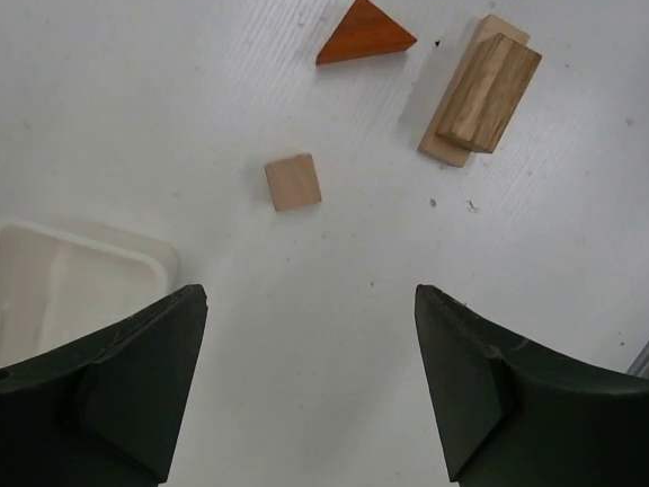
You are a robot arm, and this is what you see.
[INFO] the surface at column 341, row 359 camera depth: 33 centimetres
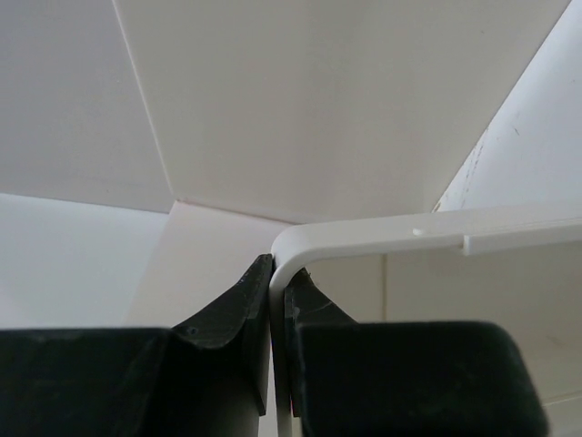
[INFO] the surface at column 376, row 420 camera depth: 3 centimetres
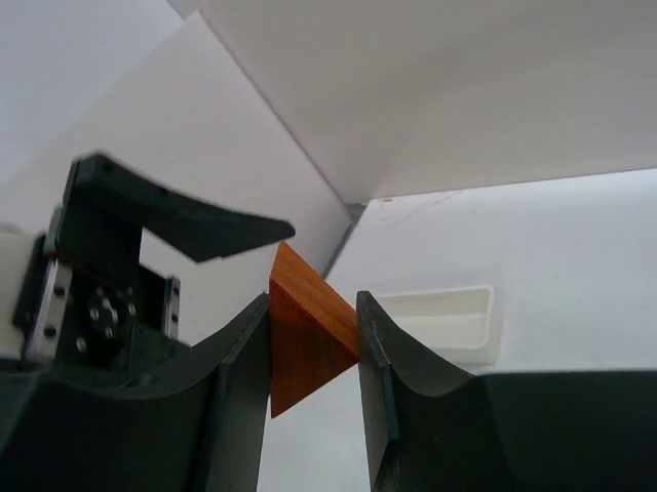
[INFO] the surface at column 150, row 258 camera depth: 73 centimetres
